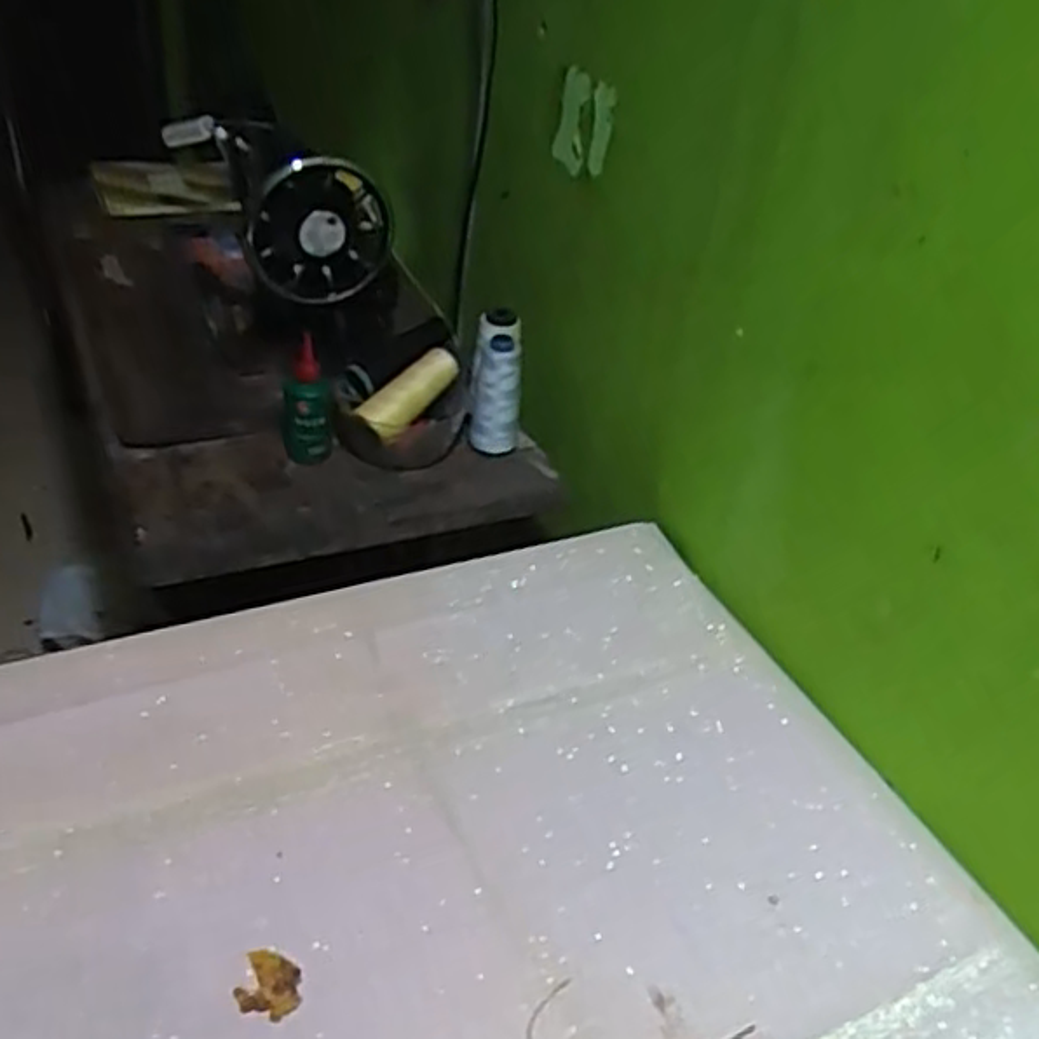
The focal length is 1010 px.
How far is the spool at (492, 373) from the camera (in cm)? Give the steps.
Opposite edges: (499, 309), (492, 456)
True span ≈ 14.0 cm
Apparent span = √((499 - 492)² + (456 - 309)²) = 147 px
Depth = focal length × true span / apparent span = 1010 × 14.0 / 147 = 96.2 cm
